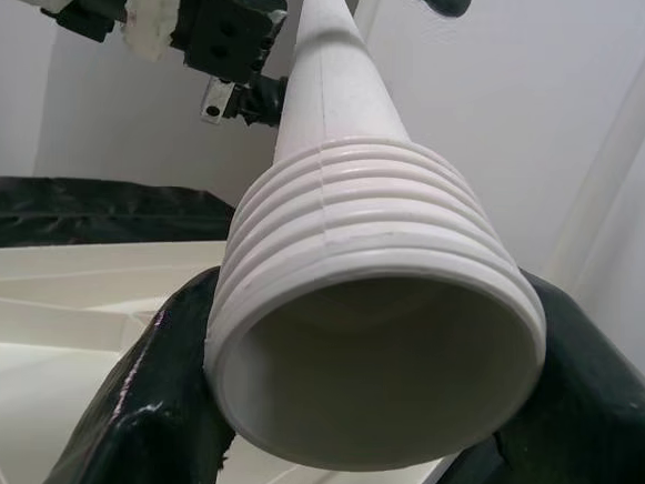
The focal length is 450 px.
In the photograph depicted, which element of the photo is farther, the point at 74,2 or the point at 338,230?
the point at 74,2

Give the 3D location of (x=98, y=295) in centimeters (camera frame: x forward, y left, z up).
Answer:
(36.4, 18.4, -4.4)

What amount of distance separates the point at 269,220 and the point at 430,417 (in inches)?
1.56

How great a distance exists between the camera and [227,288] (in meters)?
0.062

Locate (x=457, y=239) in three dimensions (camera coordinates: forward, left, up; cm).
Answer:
(5.6, -1.7, 0.0)

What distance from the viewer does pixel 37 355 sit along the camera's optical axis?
11.42 inches

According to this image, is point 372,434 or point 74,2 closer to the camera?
point 372,434

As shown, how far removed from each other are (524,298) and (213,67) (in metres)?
0.177

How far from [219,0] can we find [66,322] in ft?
0.814

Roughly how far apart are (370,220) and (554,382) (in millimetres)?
33

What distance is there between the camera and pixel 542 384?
0.061m

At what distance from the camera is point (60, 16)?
187mm

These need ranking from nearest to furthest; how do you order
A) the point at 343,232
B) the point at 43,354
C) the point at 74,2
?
the point at 343,232 < the point at 74,2 < the point at 43,354

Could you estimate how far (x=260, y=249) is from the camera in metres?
0.060

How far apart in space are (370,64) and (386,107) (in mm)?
42

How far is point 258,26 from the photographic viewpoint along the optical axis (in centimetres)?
18.4

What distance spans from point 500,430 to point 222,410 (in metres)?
0.041

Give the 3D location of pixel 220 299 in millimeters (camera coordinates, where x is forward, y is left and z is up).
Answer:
(63, 14, -8)

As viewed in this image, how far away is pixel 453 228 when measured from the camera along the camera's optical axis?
5.8cm

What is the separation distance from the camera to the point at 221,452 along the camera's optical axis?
6.6cm

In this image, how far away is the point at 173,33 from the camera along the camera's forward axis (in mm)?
185

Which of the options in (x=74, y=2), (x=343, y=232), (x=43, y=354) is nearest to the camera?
(x=343, y=232)

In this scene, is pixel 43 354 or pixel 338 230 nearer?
pixel 338 230
